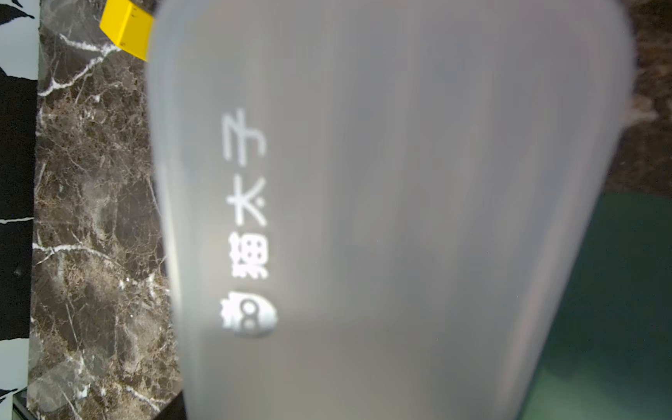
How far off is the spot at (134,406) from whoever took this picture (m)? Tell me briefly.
I'd estimate 0.216 metres.
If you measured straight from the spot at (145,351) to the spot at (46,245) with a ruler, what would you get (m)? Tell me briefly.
~0.199 metres
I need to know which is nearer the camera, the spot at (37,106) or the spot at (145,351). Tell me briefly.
Closer: the spot at (145,351)
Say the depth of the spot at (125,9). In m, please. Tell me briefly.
That's 0.173 metres.
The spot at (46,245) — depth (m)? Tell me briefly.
About 0.286 metres.
